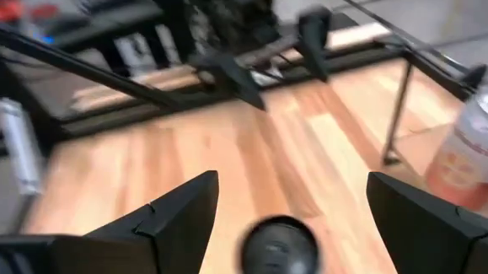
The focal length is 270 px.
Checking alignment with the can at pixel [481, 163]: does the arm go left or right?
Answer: right
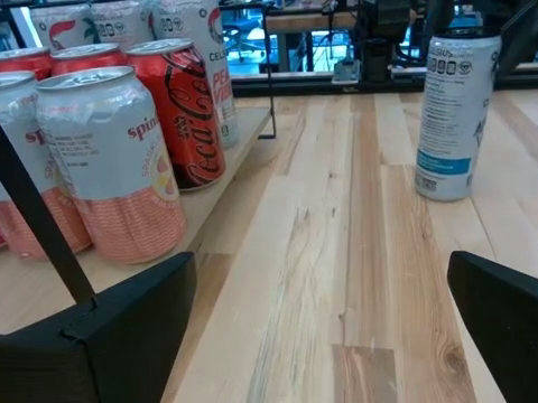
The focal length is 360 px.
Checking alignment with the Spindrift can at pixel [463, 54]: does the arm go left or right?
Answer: right
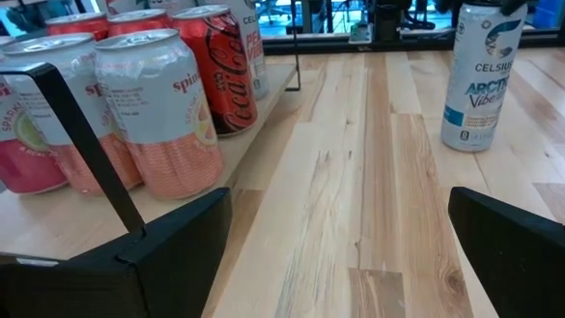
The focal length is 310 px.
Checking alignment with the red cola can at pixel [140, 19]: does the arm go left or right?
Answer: left
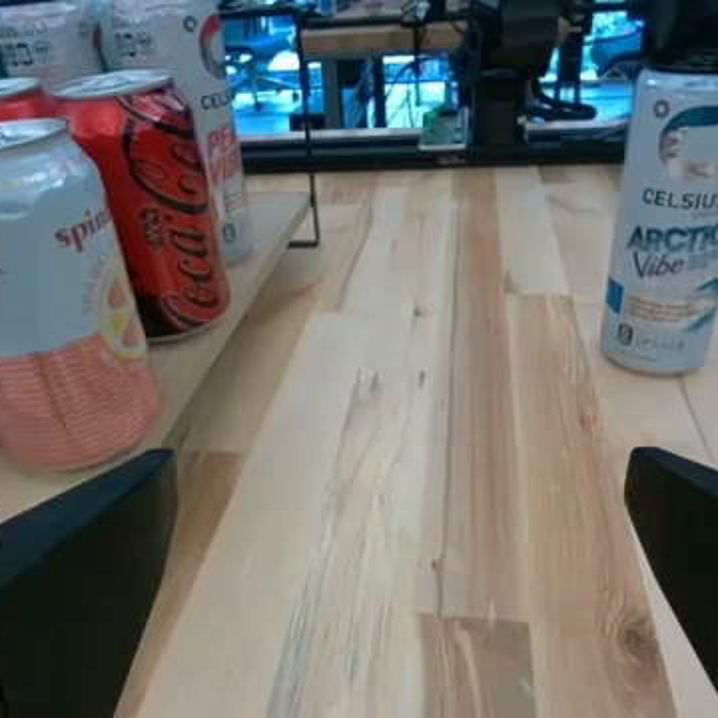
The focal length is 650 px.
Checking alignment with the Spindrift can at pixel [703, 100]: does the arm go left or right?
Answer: right
